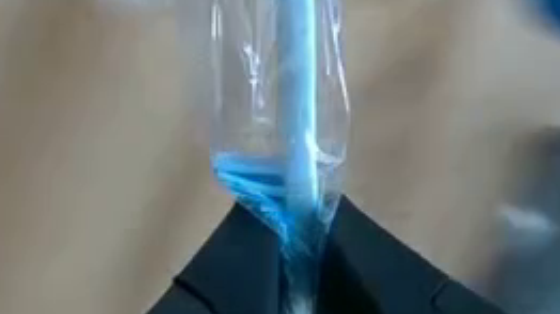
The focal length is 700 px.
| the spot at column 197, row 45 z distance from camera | 292 mm |
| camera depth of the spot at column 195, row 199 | 306 mm |
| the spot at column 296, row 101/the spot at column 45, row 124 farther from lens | the spot at column 45, row 124 |
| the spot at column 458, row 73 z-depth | 360 mm |
